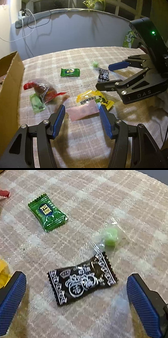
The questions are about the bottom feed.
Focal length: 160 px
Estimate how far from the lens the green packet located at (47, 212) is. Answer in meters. Roughly 0.161 meters.
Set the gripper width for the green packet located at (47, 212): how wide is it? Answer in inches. Roughly 0.9 inches.
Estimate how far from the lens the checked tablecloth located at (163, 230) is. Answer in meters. Roughly 0.143 meters.
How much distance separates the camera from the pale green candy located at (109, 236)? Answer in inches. Roughly 5.3 inches.
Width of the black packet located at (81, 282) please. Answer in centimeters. Roughly 2.4 centimeters.
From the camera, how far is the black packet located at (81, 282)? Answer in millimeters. Roughly 115 millimeters.
